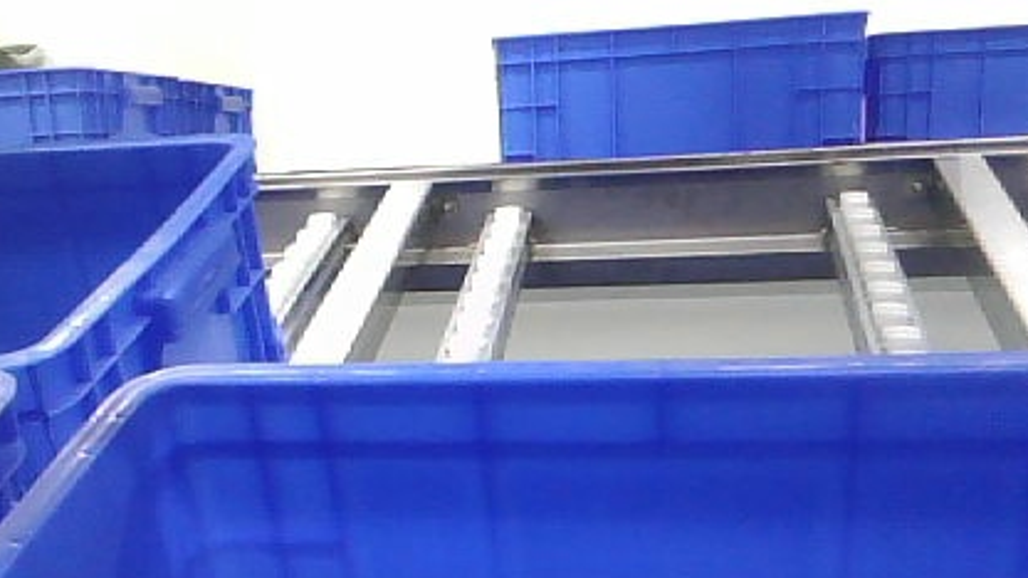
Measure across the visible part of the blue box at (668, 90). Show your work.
Actual size ≈ 42.2 cm
Endpoints: (499, 102), (861, 77)
Apparent size = sqrt((861 - 499)^2 + (102 - 77)^2) = 363 px
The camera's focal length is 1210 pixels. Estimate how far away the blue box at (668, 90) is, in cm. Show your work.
Distance from the camera = focal length * actual size / apparent size = 1210 * 42.2 / 363 = 140.7 cm
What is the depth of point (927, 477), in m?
0.456
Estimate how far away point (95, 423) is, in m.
0.465
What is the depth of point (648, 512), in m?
0.482
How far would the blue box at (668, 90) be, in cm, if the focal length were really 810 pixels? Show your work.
Distance from the camera = focal length * actual size / apparent size = 810 * 42.2 / 363 = 94.2 cm
